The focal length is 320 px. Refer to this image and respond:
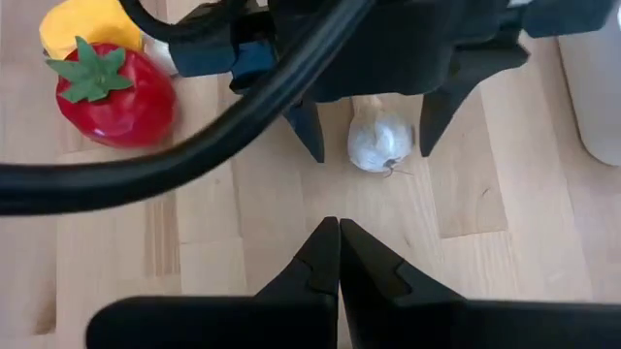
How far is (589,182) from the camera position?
0.720 feet

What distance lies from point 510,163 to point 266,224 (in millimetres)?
181

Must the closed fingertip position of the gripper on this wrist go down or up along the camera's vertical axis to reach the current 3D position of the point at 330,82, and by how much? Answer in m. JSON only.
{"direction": "up", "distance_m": 0.046}

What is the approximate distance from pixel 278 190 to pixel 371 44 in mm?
161

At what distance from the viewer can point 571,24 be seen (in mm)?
118

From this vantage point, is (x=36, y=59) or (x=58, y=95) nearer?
(x=58, y=95)

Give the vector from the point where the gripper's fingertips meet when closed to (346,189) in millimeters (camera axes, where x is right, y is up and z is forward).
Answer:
(15, 8, 119)

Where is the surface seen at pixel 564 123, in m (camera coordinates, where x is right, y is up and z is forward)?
(0.183, 0.038, 0.226)

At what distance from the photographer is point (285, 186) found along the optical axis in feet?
0.756

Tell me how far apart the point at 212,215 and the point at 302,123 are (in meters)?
0.103

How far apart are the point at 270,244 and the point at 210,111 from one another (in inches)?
4.37

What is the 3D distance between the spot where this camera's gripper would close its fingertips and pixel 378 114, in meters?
0.118

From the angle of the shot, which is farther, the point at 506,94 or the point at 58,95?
the point at 506,94

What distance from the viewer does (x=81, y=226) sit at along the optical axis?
0.235 m

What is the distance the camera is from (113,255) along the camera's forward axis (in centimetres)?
23.0

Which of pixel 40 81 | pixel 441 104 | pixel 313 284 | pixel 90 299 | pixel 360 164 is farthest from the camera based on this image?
pixel 40 81

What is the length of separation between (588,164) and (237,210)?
0.253m

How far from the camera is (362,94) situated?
9.6 cm

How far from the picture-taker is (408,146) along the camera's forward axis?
20.5 centimetres

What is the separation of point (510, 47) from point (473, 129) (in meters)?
0.104

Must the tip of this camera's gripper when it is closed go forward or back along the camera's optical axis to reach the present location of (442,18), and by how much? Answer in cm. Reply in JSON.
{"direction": "back", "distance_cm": 3.4}

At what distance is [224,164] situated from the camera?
23.5cm

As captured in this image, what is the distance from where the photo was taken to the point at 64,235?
23.4 centimetres

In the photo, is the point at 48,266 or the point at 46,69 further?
the point at 46,69

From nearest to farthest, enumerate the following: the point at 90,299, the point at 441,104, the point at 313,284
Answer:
the point at 313,284
the point at 441,104
the point at 90,299

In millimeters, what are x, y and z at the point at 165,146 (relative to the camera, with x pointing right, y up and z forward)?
(-112, 22, 239)

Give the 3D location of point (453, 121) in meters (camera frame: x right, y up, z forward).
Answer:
(0.104, 0.040, 0.231)
